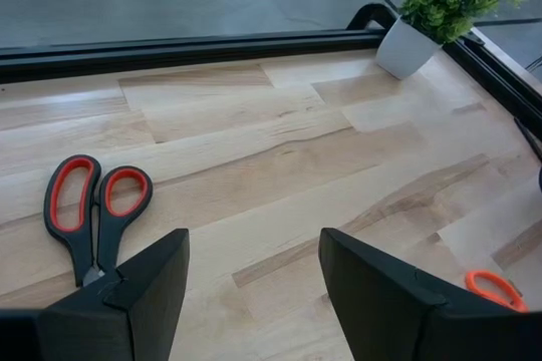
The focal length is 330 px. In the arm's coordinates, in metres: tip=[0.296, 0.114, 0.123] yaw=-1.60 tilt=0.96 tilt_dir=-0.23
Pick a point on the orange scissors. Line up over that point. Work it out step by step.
Orange scissors: pixel (498, 282)
Going straight down, the gripper lands at: (187, 319)
Gap right in the image ≈ 0.301 m
Gap up in the image ≈ 0.047 m
Image right, in the arm's axes = (cos(yaw), sin(yaw)) = (cos(-1.60), sin(-1.60)) = (-0.029, -1.000)
Image up, in the arm's axes = (-sin(yaw), cos(yaw)) = (1.000, -0.029)
Move = gap right × image right + gap up × image up = 0.301 × (-0.029, -1.000) + 0.047 × (1.000, -0.029) = (0.038, -0.302) m
Target = tip + move = (0.296, 0.114) + (0.038, -0.302) = (0.334, -0.188) m
Length of the move = √(0.038² + (-0.302)²) = 0.304 m
Lined up already (within 0.02 m)? 0.304 ≥ 0.02, so no
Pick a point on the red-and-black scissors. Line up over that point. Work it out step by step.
Red-and-black scissors: pixel (74, 237)
Going straight down, the gripper lands at: (187, 319)
Gap right in the image ≈ -0.082 m
Gap up in the image ≈ 0.047 m
Image right, in the arm's axes = (cos(yaw), sin(yaw)) = (cos(-1.60), sin(-1.60)) = (-0.029, -1.000)
Image up, in the arm's axes = (-sin(yaw), cos(yaw)) = (1.000, -0.029)
Move = gap right × image right + gap up × image up = -0.082 × (-0.029, -1.000) + 0.047 × (1.000, -0.029) = (0.049, 0.081) m
Target = tip + move = (0.296, 0.114) + (0.049, 0.081) = (0.345, 0.195) m
Length of the move = √(0.049² + 0.081²) = 0.095 m
Lined up already (within 0.02 m)? 0.095 ≥ 0.02, so no
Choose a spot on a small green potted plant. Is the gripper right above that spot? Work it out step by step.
Small green potted plant: pixel (436, 20)
Going straight down, the gripper lands at: (187, 319)
Gap right in the image ≈ 0.272 m
Gap up in the image ≈ 0.343 m
Image right, in the arm's axes = (cos(yaw), sin(yaw)) = (cos(-1.60), sin(-1.60)) = (-0.029, -1.000)
Image up, in the arm's axes = (-sin(yaw), cos(yaw)) = (1.000, -0.029)
Move = gap right × image right + gap up × image up = 0.272 × (-0.029, -1.000) + 0.343 × (1.000, -0.029) = (0.335, -0.282) m
Target = tip + move = (0.296, 0.114) + (0.335, -0.282) = (0.631, -0.168) m
Length of the move = √(0.335² + (-0.282)²) = 0.438 m
Lined up (within 0.02 m)? 0.438 ≥ 0.02, so no
